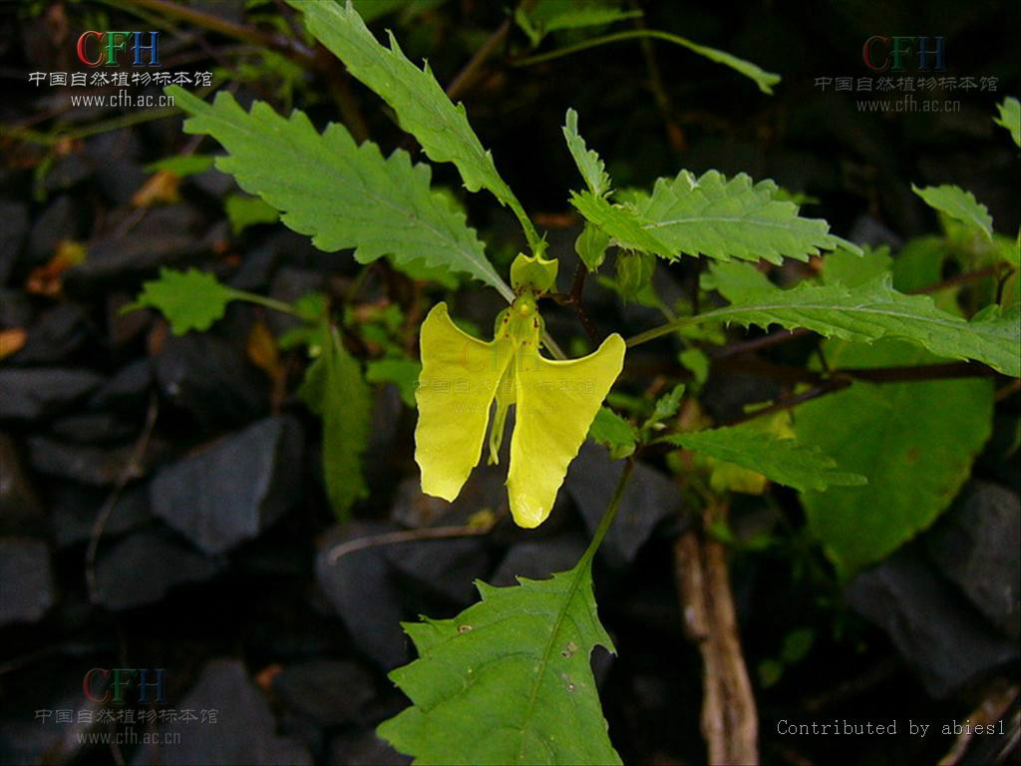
Work out how far the plant stem at x=609, y=511 is from the camera's viewpoint. (in millimeters)

About 175mm

I want to know how far the green leaf at x=341, y=187 is from the camera. (in millimeters)

About 167mm

Measure the yellow petal at x=454, y=401 to the green leaf at x=341, y=187, straight line. (in millimeters)

About 39mm

Could you estimate how far the yellow petal at x=454, y=401 is from the camera in millimeters?

About 150mm

Give me the difference in range between the point at x=817, y=585 and the point at x=562, y=443, the first being farther. (in millimeters)

About 95mm

Which of these is closer to the viewer: the yellow flower or the point at x=410, y=534?

The yellow flower

